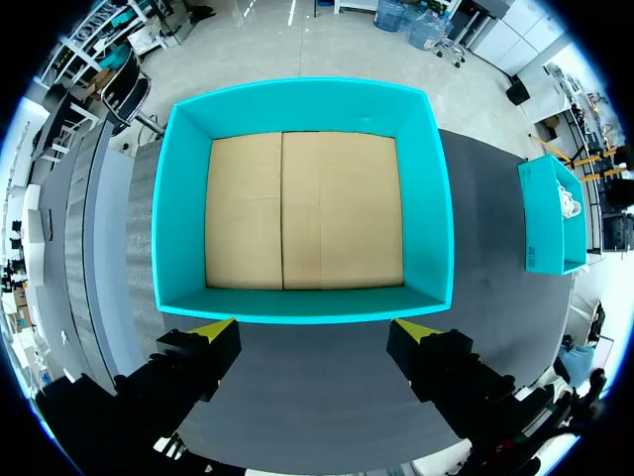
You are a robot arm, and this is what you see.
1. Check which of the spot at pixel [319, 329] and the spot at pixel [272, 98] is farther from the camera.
The spot at pixel [319, 329]
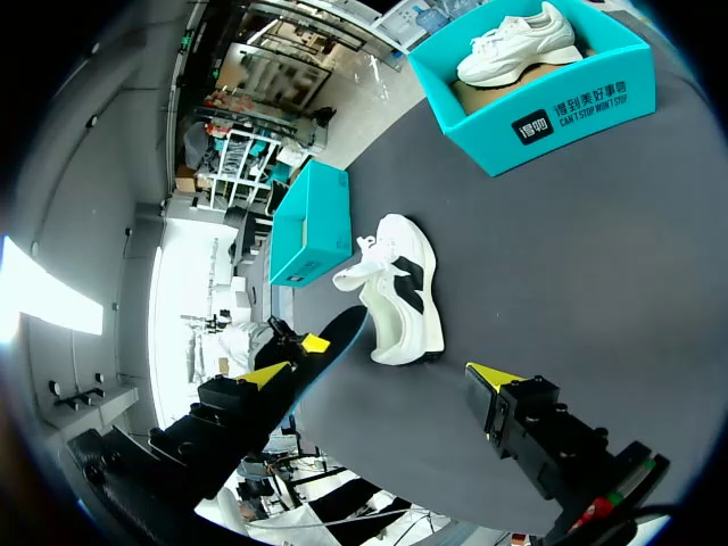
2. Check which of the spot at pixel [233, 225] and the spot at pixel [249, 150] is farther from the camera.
The spot at pixel [233, 225]
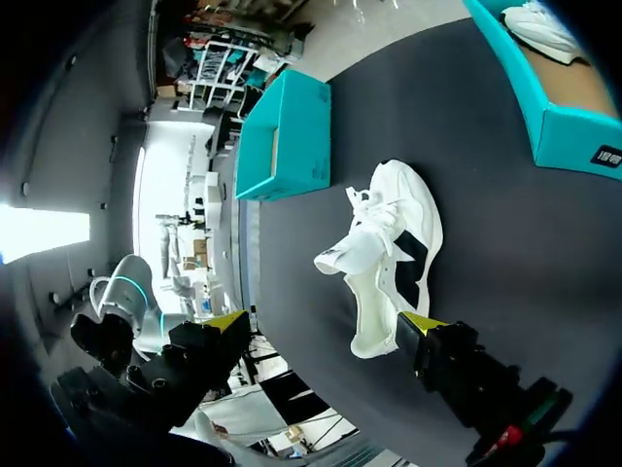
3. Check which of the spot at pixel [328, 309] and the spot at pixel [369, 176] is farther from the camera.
The spot at pixel [328, 309]
